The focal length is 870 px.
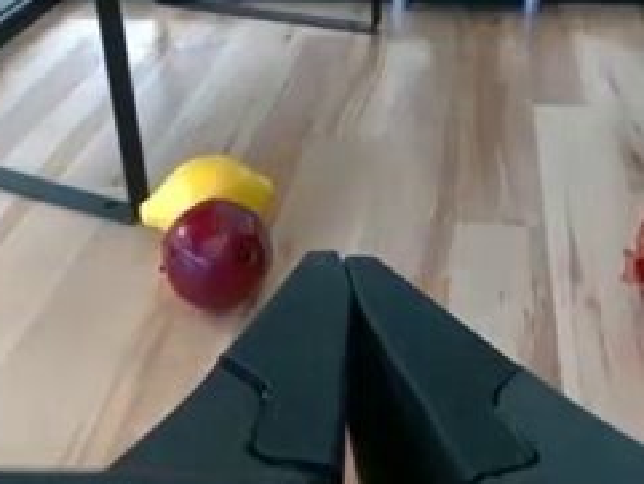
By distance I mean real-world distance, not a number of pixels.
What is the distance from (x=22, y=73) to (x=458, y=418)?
0.64 m

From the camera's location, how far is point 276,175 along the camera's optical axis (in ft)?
1.62

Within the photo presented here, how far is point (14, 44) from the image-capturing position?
0.70 meters

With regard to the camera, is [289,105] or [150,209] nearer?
[150,209]

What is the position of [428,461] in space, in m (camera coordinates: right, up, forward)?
(0.008, -0.017, 0.070)

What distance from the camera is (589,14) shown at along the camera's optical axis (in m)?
0.71

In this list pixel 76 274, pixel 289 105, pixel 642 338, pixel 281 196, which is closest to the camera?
pixel 642 338

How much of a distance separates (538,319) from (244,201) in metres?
0.14

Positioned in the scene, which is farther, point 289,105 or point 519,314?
point 289,105

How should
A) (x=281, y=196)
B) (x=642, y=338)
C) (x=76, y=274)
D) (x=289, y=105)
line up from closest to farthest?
(x=642, y=338)
(x=76, y=274)
(x=281, y=196)
(x=289, y=105)

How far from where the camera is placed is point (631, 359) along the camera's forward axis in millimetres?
355

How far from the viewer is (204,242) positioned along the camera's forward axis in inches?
14.53

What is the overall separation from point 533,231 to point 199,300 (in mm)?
171

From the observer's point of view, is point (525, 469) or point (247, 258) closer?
point (525, 469)

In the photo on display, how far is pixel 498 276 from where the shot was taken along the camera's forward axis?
15.94 inches

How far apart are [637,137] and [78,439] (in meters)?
0.37

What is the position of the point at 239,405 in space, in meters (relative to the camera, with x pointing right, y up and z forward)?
(-0.007, -0.013, 0.068)

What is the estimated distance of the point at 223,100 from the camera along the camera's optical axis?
0.59 meters

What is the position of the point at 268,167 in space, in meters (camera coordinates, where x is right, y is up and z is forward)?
(-0.032, 0.044, 0.502)

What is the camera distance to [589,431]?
0.217 feet

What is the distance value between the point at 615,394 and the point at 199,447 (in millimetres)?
303

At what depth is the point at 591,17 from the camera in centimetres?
70.8

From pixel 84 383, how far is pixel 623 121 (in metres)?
0.37
